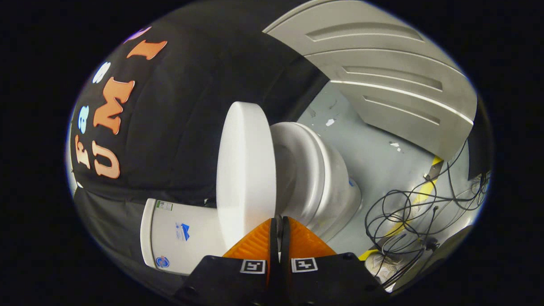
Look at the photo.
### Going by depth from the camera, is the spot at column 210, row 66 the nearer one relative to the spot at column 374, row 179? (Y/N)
N

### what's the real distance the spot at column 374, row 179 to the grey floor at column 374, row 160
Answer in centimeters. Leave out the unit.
9.0

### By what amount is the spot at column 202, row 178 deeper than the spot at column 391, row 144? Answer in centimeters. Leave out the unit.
62.6

